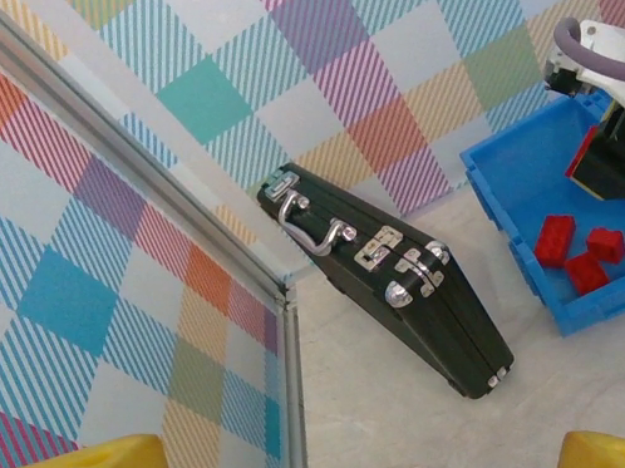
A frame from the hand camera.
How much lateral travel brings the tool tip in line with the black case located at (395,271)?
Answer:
3.1 centimetres to the right.
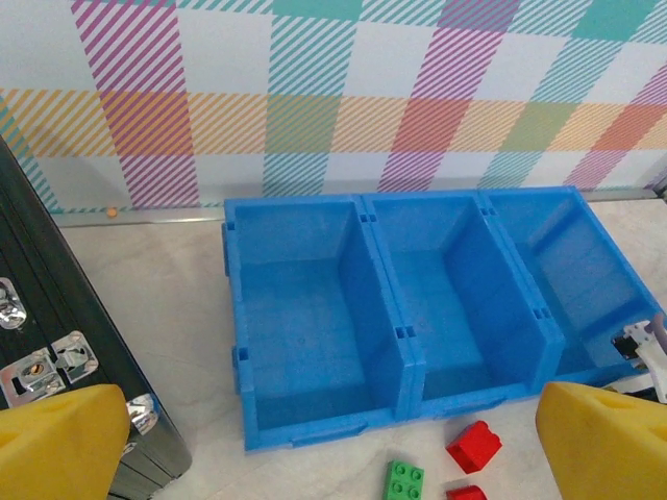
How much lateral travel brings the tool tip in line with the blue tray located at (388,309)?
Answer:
5.8 centimetres to the right.
